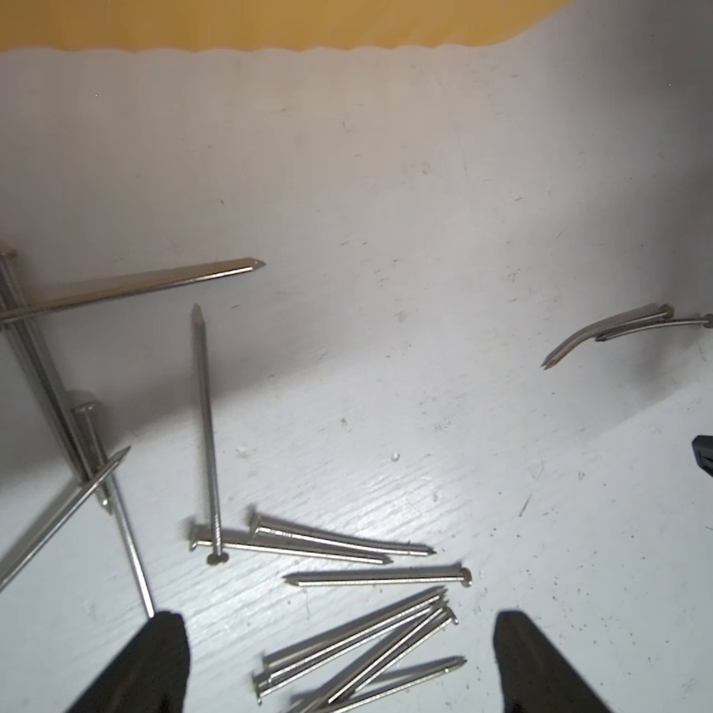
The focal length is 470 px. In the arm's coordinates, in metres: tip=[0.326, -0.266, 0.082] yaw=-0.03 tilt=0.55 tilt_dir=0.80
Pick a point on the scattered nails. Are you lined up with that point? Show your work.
Scattered nails: pixel (207, 435)
Going straight down, the gripper lands at: (269, 511)
Error right in the picture ≈ -0.020 m
Error up in the picture ≈ 0.026 m
Picture right, in the arm's axes = (cos(yaw), sin(yaw)) = (cos(-0.03), sin(-0.03)) = (1.000, -0.030)
Picture up, in the arm's axes = (-sin(yaw), cos(yaw)) = (0.030, 1.000)
Move = error right × picture right + error up × picture up = -0.020 × (1.000, -0.030) + 0.026 × (0.030, 1.000) = (-0.019, 0.027) m
Target = tip + move = (0.326, -0.266) + (-0.019, 0.027) = (0.307, -0.239) m
Length of the move = √((-0.019)² + 0.027²) = 0.033 m
Lined up (within 0.02 m)? 0.033 ≥ 0.02, so no
